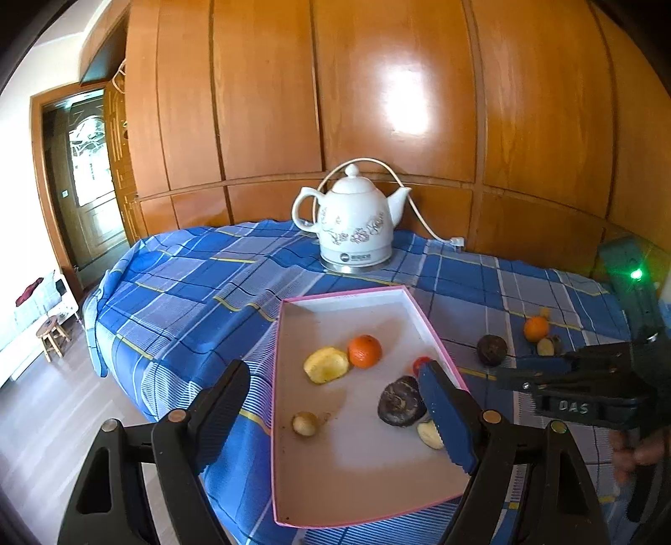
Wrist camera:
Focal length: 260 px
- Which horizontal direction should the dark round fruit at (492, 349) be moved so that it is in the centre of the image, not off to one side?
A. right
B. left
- B. left
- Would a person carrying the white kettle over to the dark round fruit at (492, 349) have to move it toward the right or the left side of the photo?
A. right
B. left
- A. right
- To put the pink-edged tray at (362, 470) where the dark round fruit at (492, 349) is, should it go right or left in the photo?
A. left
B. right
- B. right
